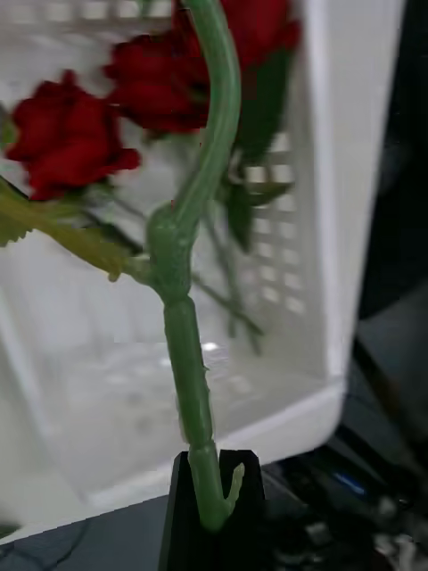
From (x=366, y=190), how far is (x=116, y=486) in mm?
418

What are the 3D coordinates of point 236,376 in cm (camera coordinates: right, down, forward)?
(2.8, 9.2, 36.3)

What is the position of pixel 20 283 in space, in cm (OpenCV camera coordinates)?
(-16.4, -0.3, 30.2)

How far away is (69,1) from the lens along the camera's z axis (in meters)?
0.230

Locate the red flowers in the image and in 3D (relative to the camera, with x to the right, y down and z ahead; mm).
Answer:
(253, 28), at (29, -167, 224)

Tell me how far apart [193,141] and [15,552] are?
5.118 feet

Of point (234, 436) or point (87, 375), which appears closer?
point (234, 436)

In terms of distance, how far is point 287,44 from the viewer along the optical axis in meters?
0.234

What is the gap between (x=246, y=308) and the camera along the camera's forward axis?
396 mm

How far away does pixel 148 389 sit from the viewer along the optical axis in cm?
36.4

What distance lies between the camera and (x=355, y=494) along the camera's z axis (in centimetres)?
64.0

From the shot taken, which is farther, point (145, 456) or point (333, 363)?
point (333, 363)

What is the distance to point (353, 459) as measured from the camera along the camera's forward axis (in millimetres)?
678

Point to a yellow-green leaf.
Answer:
(53, 232)

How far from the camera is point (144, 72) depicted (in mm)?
241

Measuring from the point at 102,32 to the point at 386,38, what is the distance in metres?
0.317

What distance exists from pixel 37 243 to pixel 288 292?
23.6 cm

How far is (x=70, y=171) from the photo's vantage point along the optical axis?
241 mm

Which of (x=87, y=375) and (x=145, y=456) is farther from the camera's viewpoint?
(x=87, y=375)
